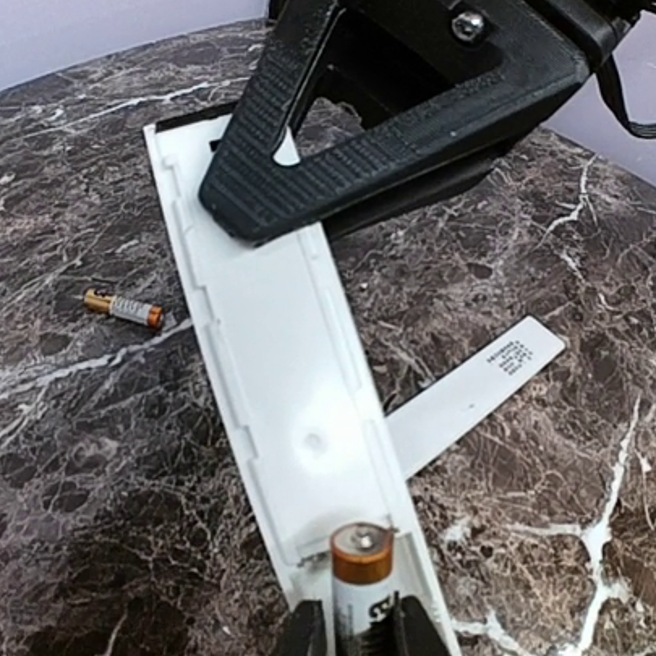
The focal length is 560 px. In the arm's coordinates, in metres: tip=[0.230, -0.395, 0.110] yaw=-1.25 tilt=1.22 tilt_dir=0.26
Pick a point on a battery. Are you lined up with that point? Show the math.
Battery: at (365, 598)
Where the gripper would land, going straight down: (359, 620)
Offset right in the picture ≈ -0.002 m
Offset up in the picture ≈ 0.000 m
Picture right, in the arm's axes = (cos(yaw), sin(yaw)) = (cos(-1.25), sin(-1.25)) = (0.315, -0.949)
Picture up, in the arm's axes = (-sin(yaw), cos(yaw)) = (0.949, 0.315)
Move = offset right * picture right + offset up * picture up = -0.002 * (0.315, -0.949) + 0.000 * (0.949, 0.315) = (-0.001, 0.002) m
Target = tip + move = (0.230, -0.395) + (-0.001, 0.002) = (0.229, -0.393) m
Distance to move = sqrt((-0.001)^2 + 0.002^2) = 0.002 m
Lined up (within 0.02 m)? 0.002 < 0.02, so yes
